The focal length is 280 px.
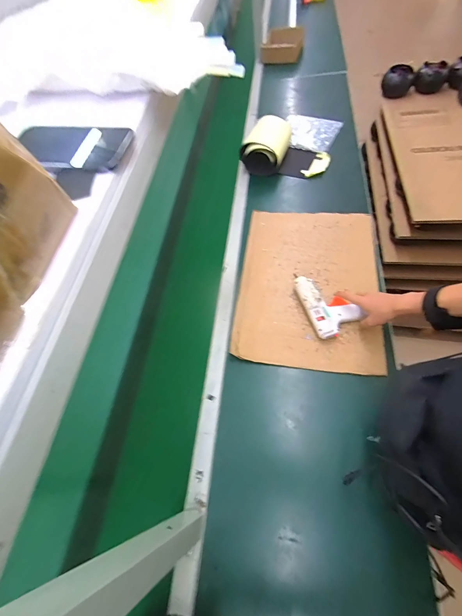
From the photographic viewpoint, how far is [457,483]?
31.2 centimetres

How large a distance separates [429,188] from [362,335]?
2.486 feet

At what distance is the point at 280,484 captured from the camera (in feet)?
2.137

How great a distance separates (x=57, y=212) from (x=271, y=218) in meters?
0.746

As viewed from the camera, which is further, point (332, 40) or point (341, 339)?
point (332, 40)

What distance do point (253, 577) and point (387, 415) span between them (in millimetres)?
408

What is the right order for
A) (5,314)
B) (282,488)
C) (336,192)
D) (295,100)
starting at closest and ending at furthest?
(5,314) → (282,488) → (336,192) → (295,100)

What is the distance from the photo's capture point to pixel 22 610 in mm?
182

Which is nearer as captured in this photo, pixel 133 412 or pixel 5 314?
pixel 5 314

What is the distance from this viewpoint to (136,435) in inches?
24.80

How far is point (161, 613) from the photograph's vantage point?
1.490ft

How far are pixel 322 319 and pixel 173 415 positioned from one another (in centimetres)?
45.3

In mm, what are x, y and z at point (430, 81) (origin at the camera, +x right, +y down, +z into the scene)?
(859, -979, 1207)

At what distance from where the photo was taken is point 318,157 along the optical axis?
1.026m

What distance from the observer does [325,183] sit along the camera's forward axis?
962 millimetres

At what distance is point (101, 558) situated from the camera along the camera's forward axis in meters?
0.286

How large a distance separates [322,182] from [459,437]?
0.866 metres

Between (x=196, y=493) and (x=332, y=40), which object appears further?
(x=332, y=40)

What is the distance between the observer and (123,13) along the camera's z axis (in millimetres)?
399

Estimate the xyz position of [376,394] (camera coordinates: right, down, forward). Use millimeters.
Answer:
(316, 189, 609)

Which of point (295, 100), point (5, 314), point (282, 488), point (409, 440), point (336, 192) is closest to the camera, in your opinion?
point (5, 314)

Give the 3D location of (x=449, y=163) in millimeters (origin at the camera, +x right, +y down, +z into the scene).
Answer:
(815, -537, 1043)

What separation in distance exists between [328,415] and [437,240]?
84.8 centimetres
